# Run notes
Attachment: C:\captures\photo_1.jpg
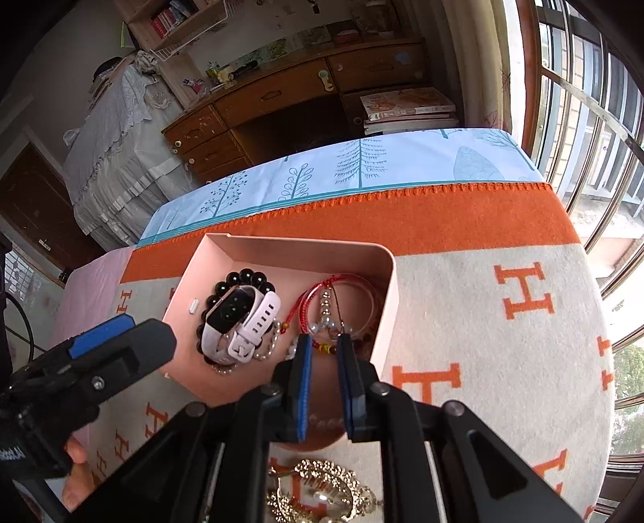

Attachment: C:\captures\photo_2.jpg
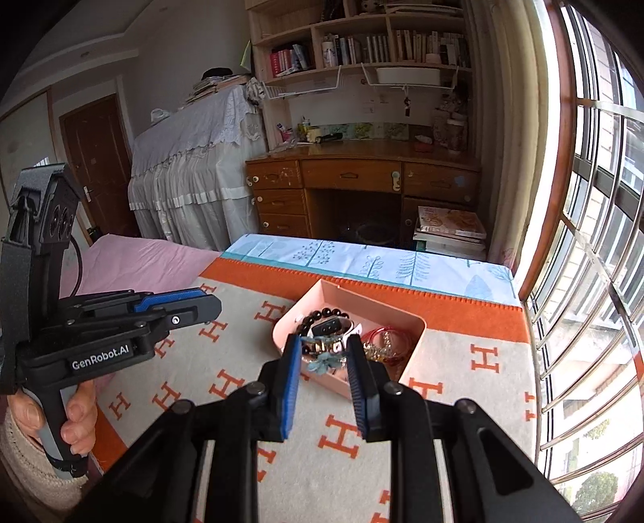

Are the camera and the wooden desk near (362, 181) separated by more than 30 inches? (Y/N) Y
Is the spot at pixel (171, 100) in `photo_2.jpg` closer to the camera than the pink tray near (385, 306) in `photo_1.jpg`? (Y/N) N
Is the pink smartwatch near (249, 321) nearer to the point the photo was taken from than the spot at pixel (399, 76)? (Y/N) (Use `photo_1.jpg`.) Y
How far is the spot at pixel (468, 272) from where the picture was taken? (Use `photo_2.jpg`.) 16.5 inches
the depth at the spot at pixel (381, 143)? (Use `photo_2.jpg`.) 46.1 inches
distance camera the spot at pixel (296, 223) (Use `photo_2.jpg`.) 52.8 inches
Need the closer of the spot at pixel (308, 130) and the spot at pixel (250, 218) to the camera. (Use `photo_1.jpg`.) the spot at pixel (250, 218)
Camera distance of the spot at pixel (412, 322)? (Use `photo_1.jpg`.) 6.3 inches
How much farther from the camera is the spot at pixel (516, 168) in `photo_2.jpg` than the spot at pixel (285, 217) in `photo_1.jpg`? 6.6 inches
